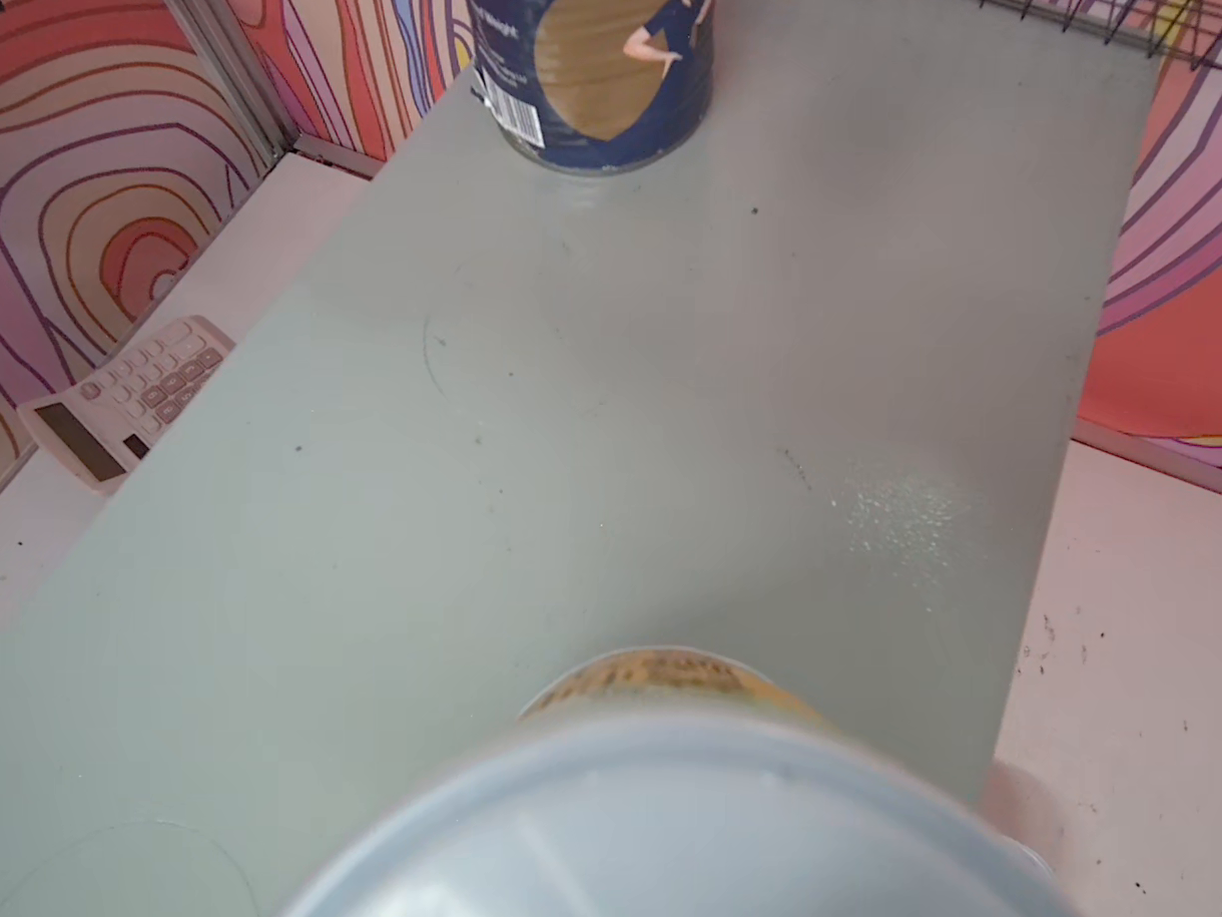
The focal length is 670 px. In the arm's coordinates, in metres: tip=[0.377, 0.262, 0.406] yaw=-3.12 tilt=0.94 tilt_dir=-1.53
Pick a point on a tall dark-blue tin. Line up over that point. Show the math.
Tall dark-blue tin: pixel (596, 21)
Spot straight below the gripper: (656, 842)
Gap right in the image: about -0.012 m
Gap up in the image: about 0.166 m
Image right, in the arm's axes = (cos(yaw), sin(yaw)) = (cos(-3.12), sin(-3.12)) = (-1.000, -0.022)
Image up, in the arm's axes = (-sin(yaw), cos(yaw)) = (0.022, -1.000)
Move = gap right * image right + gap up * image up = -0.012 * (-1.000, -0.022) + 0.166 * (0.022, -1.000) = (0.016, -0.166) m
Target = tip + move = (0.377, 0.262) + (0.016, -0.166) = (0.393, 0.096) m
Distance to move = sqrt(0.016^2 + (-0.166)^2) = 0.167 m
Lined up already (within 0.02 m)? 0.167 >= 0.02, so no
